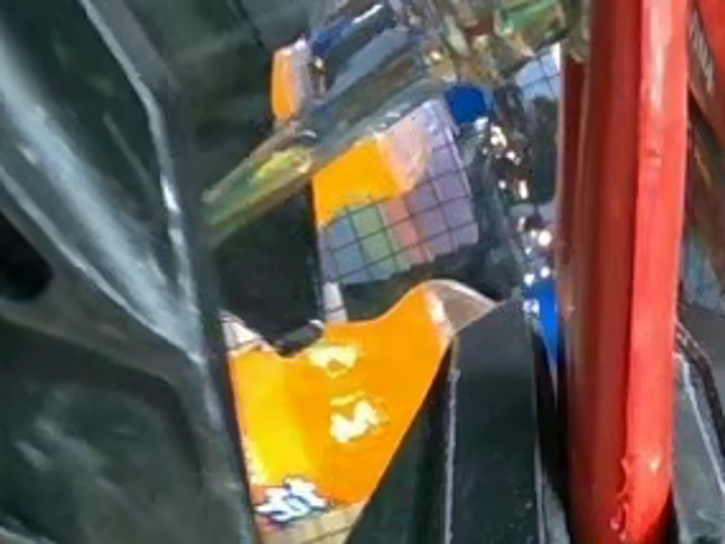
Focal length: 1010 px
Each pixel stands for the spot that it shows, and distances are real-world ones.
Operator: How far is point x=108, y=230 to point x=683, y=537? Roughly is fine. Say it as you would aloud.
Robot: four centimetres
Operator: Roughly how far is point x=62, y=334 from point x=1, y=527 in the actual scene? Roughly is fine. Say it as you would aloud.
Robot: two centimetres
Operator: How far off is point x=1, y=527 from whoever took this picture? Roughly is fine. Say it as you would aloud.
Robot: eight centimetres
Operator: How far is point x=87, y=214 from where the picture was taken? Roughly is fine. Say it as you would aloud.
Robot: six centimetres
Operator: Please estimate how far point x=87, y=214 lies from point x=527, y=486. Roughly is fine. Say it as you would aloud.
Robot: three centimetres
